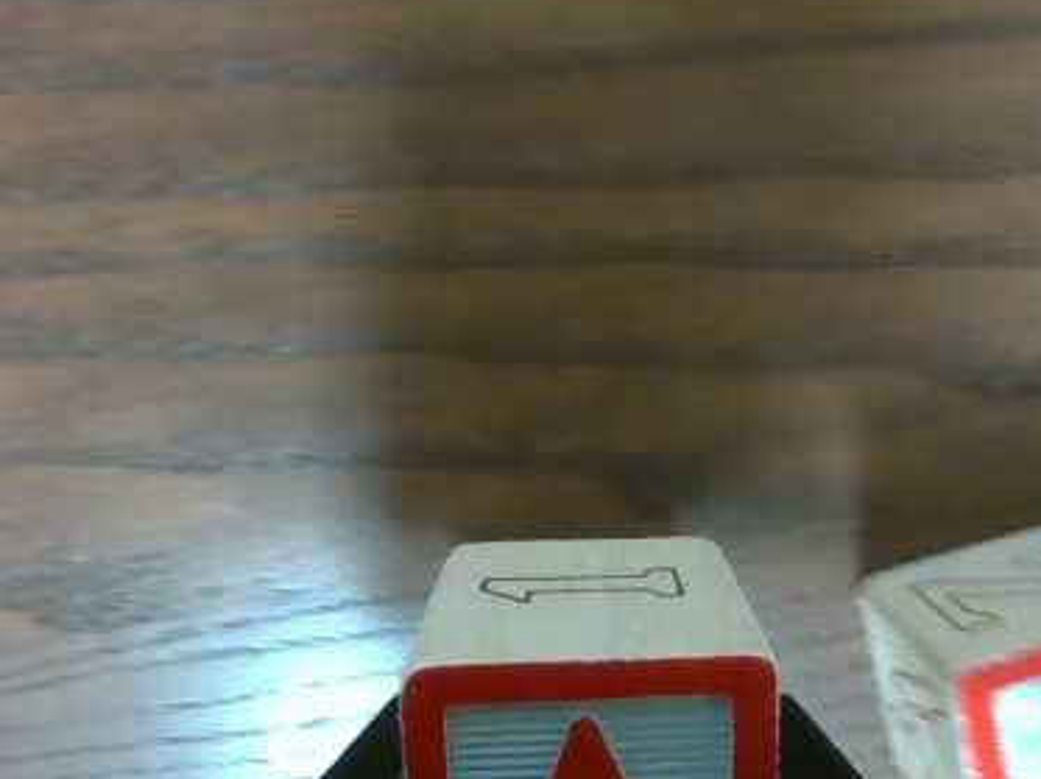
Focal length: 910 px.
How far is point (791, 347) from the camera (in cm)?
11.9
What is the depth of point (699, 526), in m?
0.122
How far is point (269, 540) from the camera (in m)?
0.120
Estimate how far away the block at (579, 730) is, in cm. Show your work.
Physical size ≈ 2.9 cm
Edge pixels: (403, 730), (777, 730)
Apparent size = 777 - 403 = 374 px
Depth = focal length × physical size / apparent size = 910 × 2.9 / 374 = 7.1 cm
